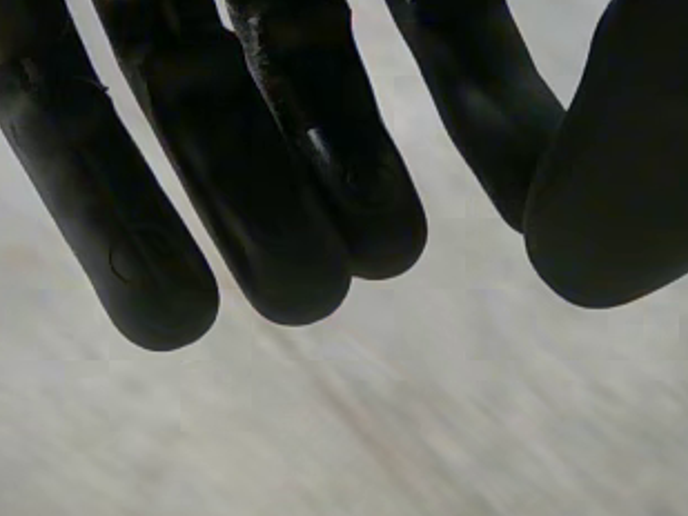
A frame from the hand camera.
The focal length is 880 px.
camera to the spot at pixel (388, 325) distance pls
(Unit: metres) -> The camera is 0.819 meters from the spot at pixel (388, 325).
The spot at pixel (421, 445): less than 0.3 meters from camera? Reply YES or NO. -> NO.
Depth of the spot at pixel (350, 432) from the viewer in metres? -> The spot at pixel (350, 432) sits about 0.768 meters away.
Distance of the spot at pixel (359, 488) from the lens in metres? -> 0.741 meters or so.
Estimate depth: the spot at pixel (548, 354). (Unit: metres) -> I'd say 0.793 meters.
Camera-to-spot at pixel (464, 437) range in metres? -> Roughly 0.758 meters.
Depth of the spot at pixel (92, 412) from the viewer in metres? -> Depth: 0.794 meters.
